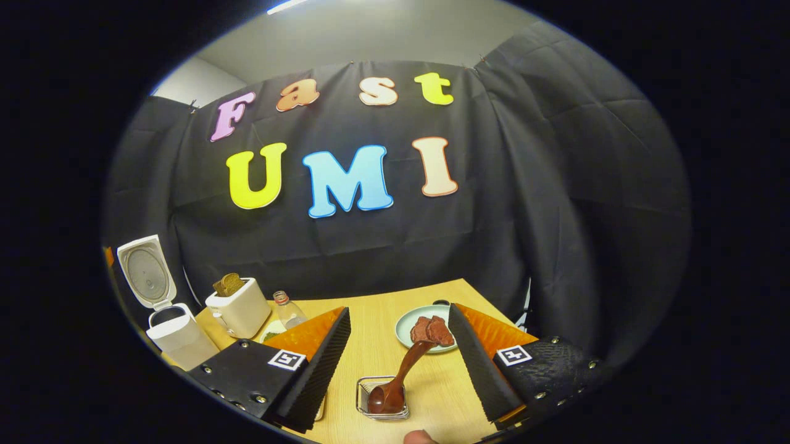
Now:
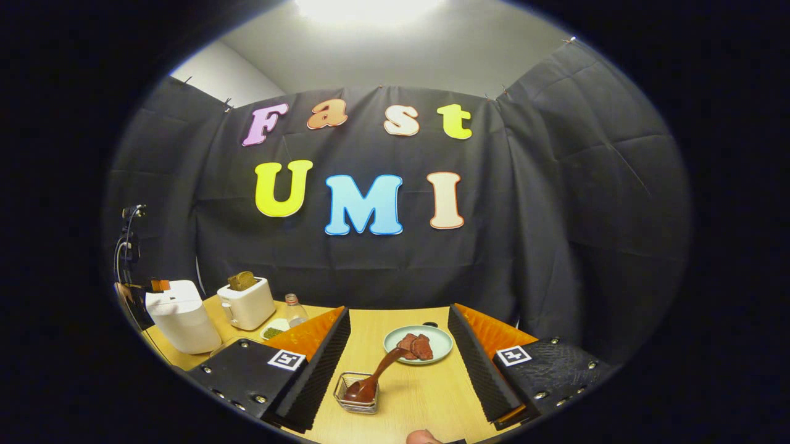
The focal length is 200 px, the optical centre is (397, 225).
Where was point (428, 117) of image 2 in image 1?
[405, 86]
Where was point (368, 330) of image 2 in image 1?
[375, 319]
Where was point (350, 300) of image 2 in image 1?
[348, 286]
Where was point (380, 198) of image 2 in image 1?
[364, 171]
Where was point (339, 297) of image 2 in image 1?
[336, 285]
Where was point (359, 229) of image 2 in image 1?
[346, 207]
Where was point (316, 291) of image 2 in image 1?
[310, 283]
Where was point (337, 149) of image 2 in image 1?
[311, 127]
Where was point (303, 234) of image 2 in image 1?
[287, 222]
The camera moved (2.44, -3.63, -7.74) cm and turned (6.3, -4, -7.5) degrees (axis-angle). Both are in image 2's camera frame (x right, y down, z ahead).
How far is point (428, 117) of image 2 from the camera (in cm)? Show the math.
Match in image 1: (405, 86)
Lens distortion: too large to triangulate
Estimated depth ≈ 92.9 cm
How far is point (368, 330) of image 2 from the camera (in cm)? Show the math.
Match in image 1: (375, 319)
Lens distortion: too large to triangulate
Estimated depth ≈ 57.5 cm
